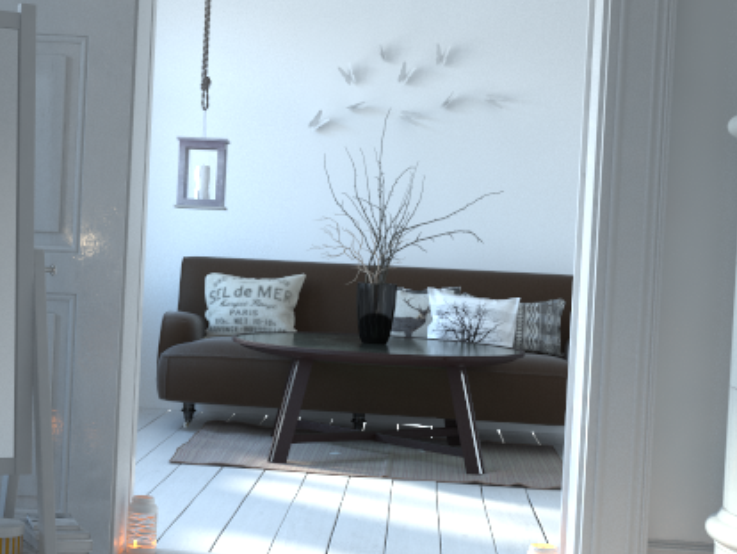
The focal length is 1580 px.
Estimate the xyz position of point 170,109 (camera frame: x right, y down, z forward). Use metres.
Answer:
(-1.07, -0.90, 8.42)

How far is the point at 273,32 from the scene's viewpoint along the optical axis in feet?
27.6

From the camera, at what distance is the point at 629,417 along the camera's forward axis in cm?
437

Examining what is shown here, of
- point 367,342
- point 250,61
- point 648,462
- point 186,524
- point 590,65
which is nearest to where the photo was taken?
point 648,462

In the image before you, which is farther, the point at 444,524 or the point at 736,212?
the point at 444,524

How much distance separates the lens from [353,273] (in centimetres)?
818

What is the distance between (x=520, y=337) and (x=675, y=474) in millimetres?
3501

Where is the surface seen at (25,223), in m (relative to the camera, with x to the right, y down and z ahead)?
(-0.83, -0.13, 3.75)

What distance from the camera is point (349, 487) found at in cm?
616

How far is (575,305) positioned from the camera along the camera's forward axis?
15.3 feet

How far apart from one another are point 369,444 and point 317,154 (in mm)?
1743

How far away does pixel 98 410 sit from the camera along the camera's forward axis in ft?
14.3

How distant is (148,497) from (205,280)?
3574mm

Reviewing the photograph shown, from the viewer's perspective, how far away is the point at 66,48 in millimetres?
4331

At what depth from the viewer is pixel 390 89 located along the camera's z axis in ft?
27.5

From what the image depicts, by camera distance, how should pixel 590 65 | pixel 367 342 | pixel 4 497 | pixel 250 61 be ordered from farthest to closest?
pixel 250 61, pixel 367 342, pixel 590 65, pixel 4 497

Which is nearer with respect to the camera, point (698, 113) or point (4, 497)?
point (4, 497)

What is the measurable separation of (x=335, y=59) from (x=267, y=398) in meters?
1.99

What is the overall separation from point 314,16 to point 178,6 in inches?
28.7

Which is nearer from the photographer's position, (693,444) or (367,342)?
(693,444)

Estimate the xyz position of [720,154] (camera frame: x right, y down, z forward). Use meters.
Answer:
(0.95, -0.33, 4.40)

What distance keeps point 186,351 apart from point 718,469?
3600mm

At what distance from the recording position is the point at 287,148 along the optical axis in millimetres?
8414
